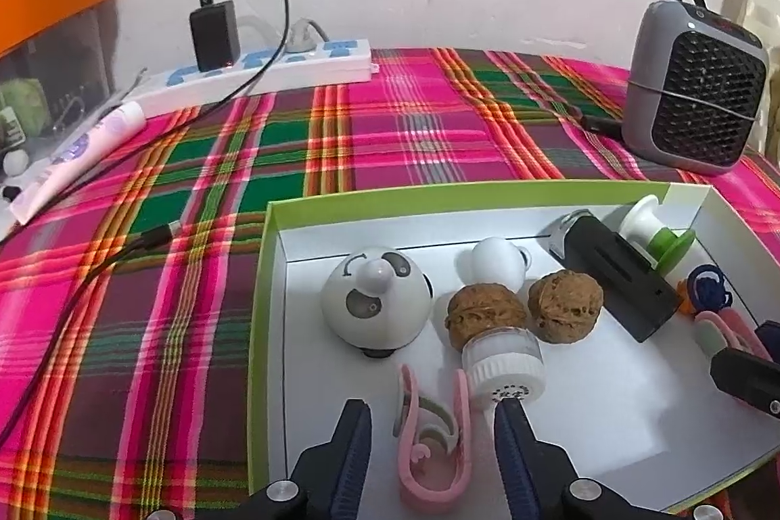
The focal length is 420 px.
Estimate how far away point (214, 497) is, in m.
0.12
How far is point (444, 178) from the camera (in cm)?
23.7
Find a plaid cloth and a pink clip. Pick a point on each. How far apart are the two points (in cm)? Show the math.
Plaid cloth: pixel (136, 417), depth: about 13.1 cm
Pink clip: pixel (433, 460), depth: about 12.5 cm
Gap in the image plane: about 11.8 cm
Depth gap = 13.1 - 12.5 = 0.6 cm
Distance = sqrt(gap in the image plane^2 + depth gap^2) = sqrt(11.8^2 + 0.6^2) = 11.8 cm
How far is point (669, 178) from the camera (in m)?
0.27
